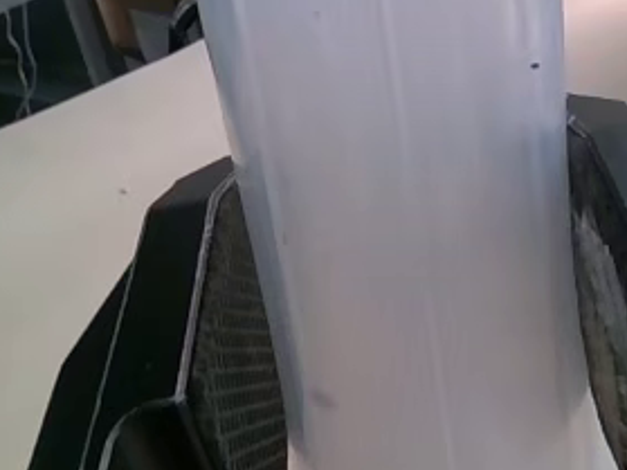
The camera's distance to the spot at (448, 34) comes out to 7 centimetres.
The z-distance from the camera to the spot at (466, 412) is 9 centimetres.
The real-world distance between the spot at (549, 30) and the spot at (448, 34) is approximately 1 centimetre.
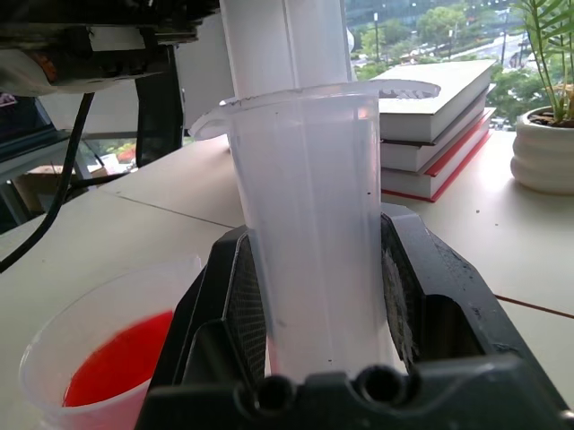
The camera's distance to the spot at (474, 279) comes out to 6 centimetres.
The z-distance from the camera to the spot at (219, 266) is 8 centimetres.
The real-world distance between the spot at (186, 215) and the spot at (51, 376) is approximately 31 centimetres.
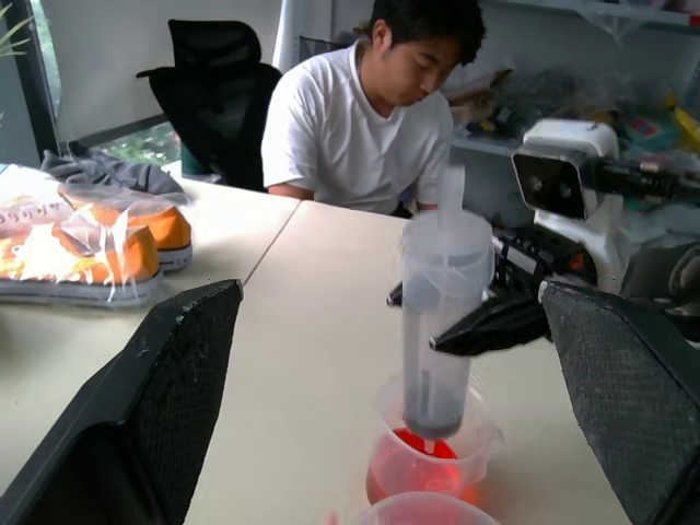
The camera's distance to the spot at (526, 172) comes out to 24 centimetres.
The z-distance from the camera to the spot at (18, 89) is 86 centimetres.
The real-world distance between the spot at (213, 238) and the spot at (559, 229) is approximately 46 centimetres.
